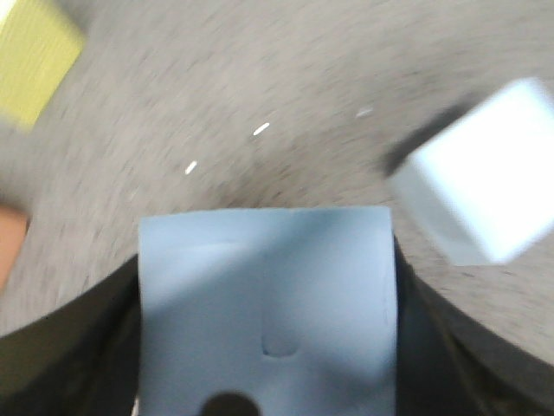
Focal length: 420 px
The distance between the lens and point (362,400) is 92 mm.
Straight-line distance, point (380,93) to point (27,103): 209 mm.
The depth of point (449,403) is 80 mm.
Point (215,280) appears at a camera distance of 92 mm.
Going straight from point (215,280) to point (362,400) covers 41 mm.
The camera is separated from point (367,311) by 94 mm.
